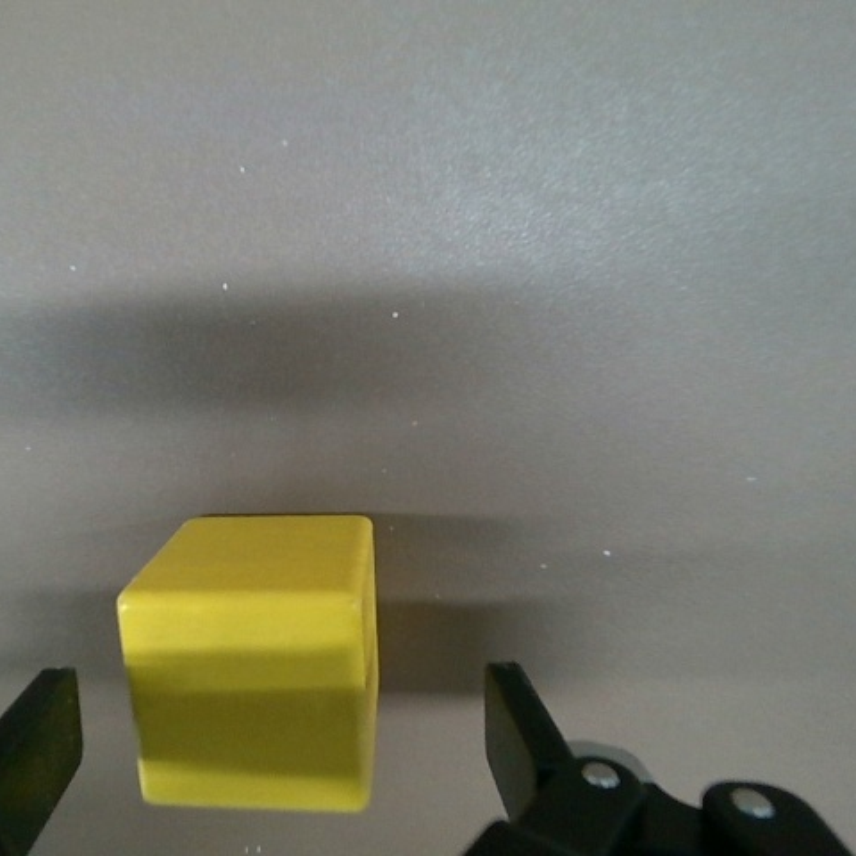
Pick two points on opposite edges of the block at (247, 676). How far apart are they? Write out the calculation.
Physical size ≈ 6.7 cm
Edge pixels: (247, 518), (247, 806)
Apparent size = 806 - 518 = 288 px
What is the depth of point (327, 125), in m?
0.17
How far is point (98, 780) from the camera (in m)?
0.21
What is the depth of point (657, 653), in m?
0.18
